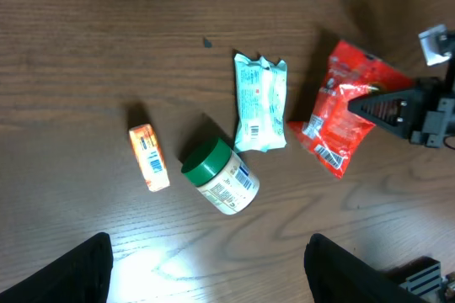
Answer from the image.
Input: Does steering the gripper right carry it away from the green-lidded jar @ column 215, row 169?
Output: No
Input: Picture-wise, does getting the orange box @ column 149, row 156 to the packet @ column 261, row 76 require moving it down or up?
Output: up
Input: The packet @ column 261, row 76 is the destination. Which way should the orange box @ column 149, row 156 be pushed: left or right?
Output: right
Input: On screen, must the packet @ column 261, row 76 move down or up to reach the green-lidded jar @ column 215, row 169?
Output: down
